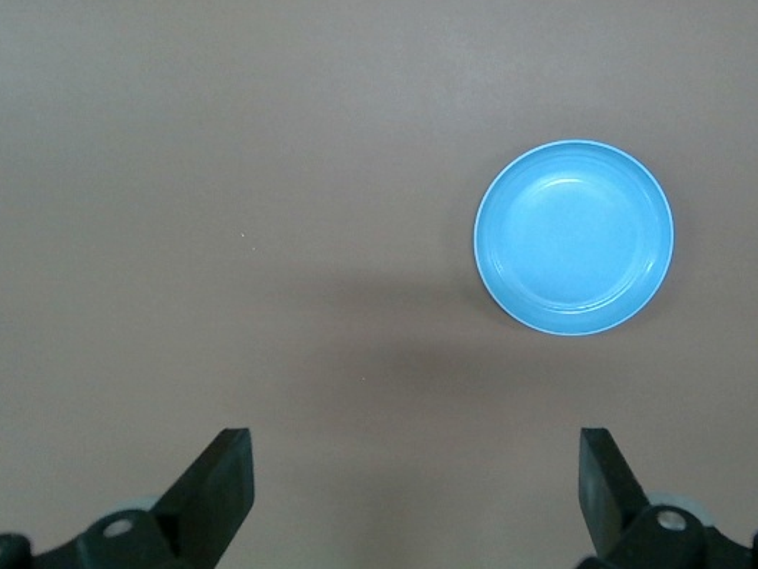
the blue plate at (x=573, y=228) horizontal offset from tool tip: Right: 13.2 cm
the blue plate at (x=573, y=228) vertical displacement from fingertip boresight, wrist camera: Up: 3.0 cm
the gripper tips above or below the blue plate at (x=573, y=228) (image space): Below
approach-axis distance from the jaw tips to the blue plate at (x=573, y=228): 40.5 cm
